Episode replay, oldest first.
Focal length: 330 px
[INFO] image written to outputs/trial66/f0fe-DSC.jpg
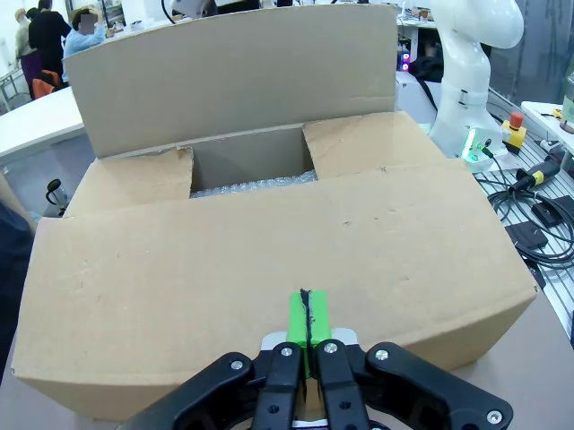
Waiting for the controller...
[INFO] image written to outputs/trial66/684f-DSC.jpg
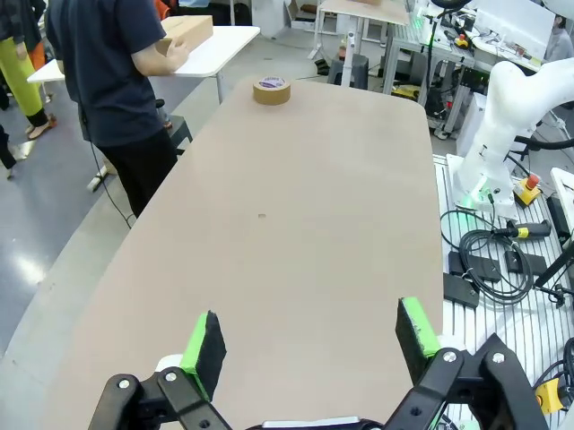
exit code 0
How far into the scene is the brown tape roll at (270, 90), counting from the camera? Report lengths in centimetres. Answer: 85.5 centimeters.
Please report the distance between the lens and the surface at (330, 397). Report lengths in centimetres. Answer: 41.1 centimeters.
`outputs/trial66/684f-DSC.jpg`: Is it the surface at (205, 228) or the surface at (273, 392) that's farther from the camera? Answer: The surface at (205, 228).
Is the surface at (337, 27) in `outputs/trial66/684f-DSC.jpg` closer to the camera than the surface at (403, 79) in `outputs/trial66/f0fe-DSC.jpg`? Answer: No.
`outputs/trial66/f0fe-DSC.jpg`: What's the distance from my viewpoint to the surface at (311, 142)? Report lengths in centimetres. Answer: 31.0 centimeters.
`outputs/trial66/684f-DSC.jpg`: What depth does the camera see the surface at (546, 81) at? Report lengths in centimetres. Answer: 52.3 centimeters.
